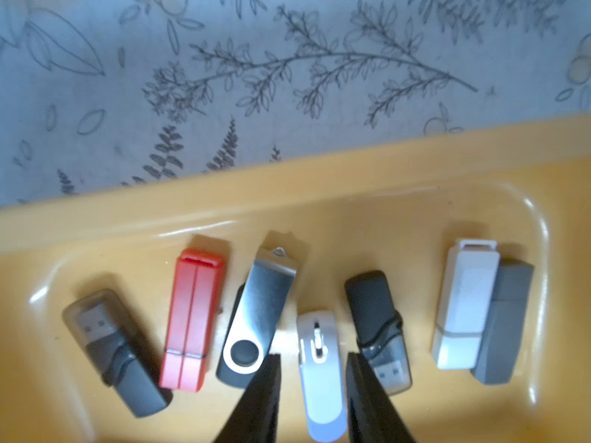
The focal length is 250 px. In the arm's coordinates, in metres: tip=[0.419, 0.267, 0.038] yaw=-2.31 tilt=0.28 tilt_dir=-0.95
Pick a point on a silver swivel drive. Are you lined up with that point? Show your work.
Silver swivel drive: pixel (259, 310)
Spot straight below the gripper: (313, 353)
Offset right in the picture ≈ -0.021 m
Offset up in the picture ≈ 0.017 m
Picture right, in the arm's axes = (cos(yaw), sin(yaw)) = (cos(-2.31), sin(-2.31)) = (-0.674, -0.739)
Picture up, in the arm's axes = (-sin(yaw), cos(yaw)) = (0.739, -0.674)
Move = offset right * picture right + offset up * picture up = -0.021 * (-0.674, -0.739) + 0.017 * (0.739, -0.674) = (0.027, 0.004) m
Target = tip + move = (0.419, 0.267) + (0.027, 0.004) = (0.446, 0.271) m
Length of the move = sqrt(0.027^2 + 0.004^2) = 0.027 m
Lined up (within 0.02 m)? 0.027 >= 0.02, so no
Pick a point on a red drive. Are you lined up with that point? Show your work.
Red drive: pixel (192, 322)
Spot straight below the gripper: (313, 353)
Offset right in the picture ≈ -0.048 m
Offset up in the picture ≈ 0.013 m
Picture right, in the arm's axes = (cos(yaw), sin(yaw)) = (cos(-2.31), sin(-2.31)) = (-0.674, -0.739)
Picture up, in the arm's axes = (-sin(yaw), cos(yaw)) = (0.739, -0.674)
Move = offset right * picture right + offset up * picture up = -0.048 * (-0.674, -0.739) + 0.013 * (0.739, -0.674) = (0.042, 0.027) m
Target = tip + move = (0.419, 0.267) + (0.042, 0.027) = (0.461, 0.294) m
Length of the move = sqrt(0.042^2 + 0.027^2) = 0.050 m
Lined up (within 0.02 m)? 0.050 >= 0.02, so no
